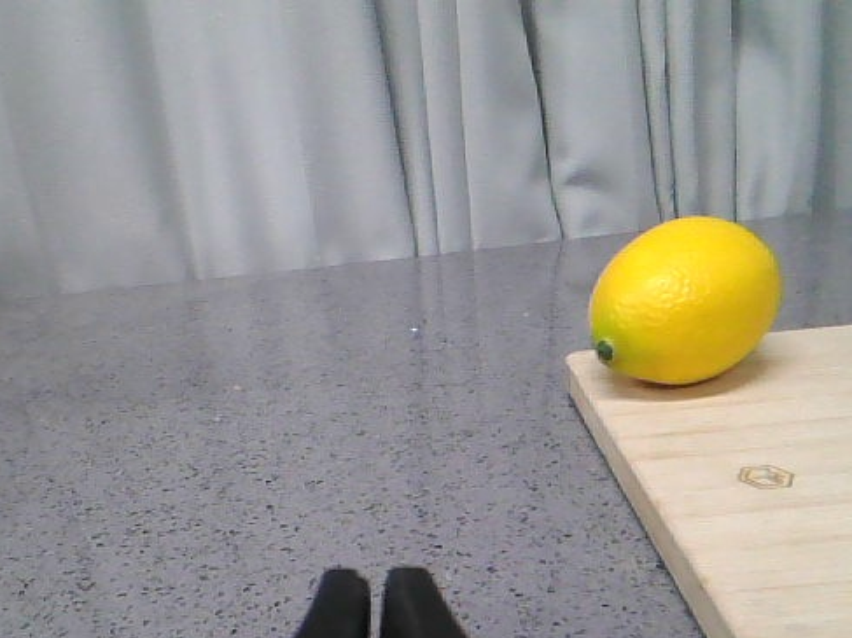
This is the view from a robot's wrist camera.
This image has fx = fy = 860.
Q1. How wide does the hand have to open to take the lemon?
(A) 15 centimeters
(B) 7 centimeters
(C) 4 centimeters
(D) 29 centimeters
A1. (B)

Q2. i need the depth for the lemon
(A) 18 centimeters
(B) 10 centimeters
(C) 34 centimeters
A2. (C)

